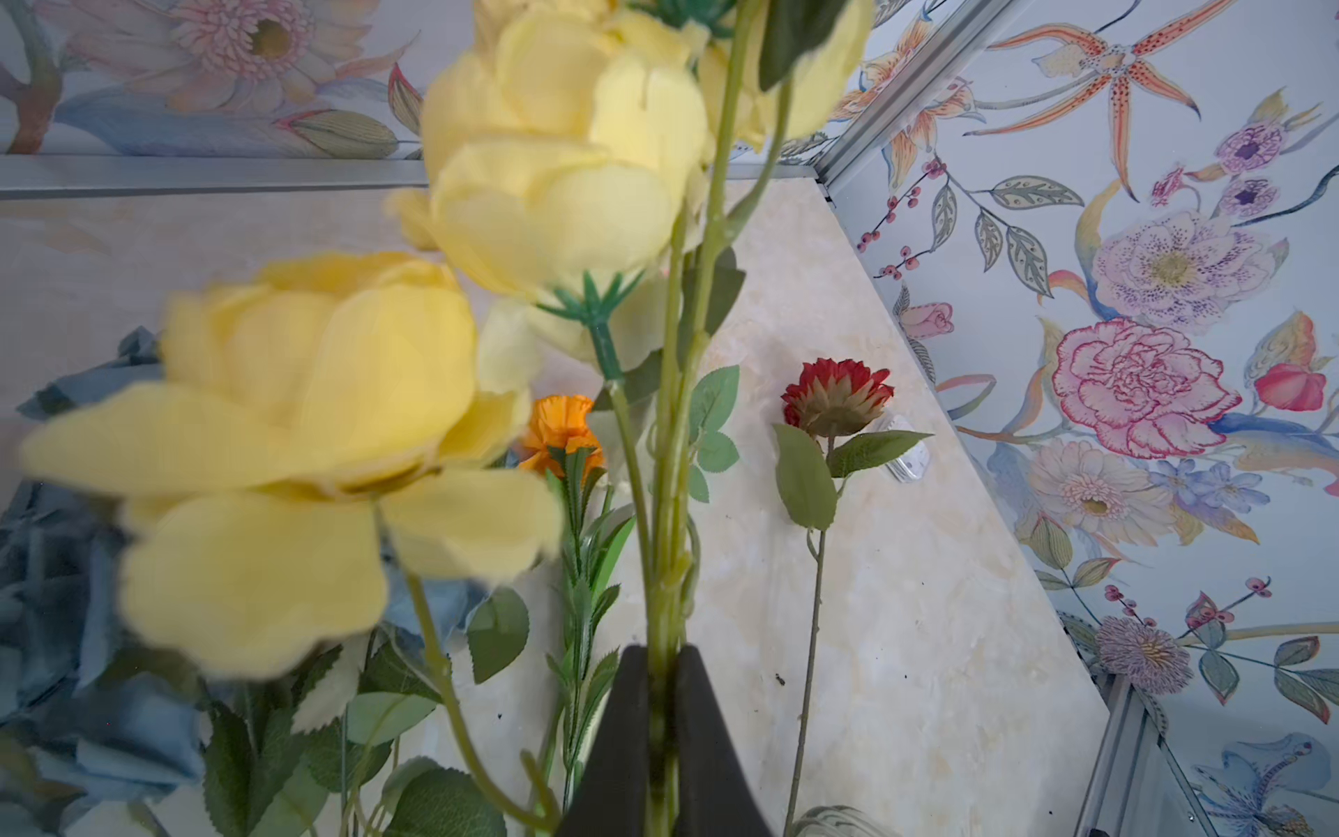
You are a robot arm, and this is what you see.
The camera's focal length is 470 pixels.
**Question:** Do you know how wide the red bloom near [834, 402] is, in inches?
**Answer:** 2.4 in

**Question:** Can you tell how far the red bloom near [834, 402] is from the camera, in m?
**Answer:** 0.405 m

